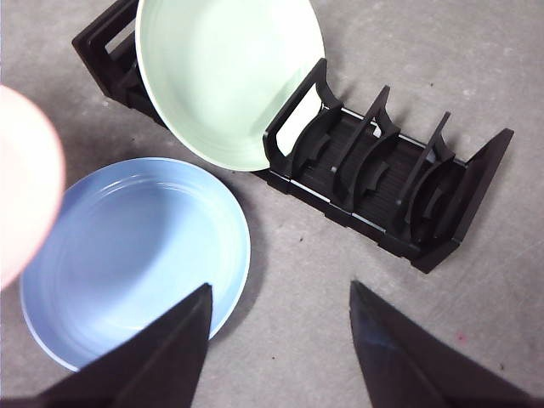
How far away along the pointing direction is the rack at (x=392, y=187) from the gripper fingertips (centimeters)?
Estimated 25.6 cm.
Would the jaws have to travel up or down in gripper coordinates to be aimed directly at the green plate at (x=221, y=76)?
Go up.
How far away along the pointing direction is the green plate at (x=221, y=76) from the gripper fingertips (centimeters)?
Estimated 27.4 cm.
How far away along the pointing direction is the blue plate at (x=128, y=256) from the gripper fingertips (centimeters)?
Estimated 21.3 cm.
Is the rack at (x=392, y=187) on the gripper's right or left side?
Should be right.
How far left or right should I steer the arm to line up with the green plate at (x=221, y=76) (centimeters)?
That's 5.4 cm left.
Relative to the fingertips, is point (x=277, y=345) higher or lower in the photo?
In the photo, point (x=277, y=345) appears lower than the fingertips.
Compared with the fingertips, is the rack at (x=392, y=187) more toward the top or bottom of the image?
The rack at (x=392, y=187) is nearer the top of the image than the fingertips.
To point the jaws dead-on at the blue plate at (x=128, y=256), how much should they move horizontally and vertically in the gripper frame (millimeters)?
It's 140 mm left and 104 mm down in the gripper's frame.
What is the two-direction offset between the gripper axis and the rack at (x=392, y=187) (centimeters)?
The in-plane displacement from the gripper axis to the rack at (x=392, y=187) amounts to 11.2 cm right and 5.1 cm down.
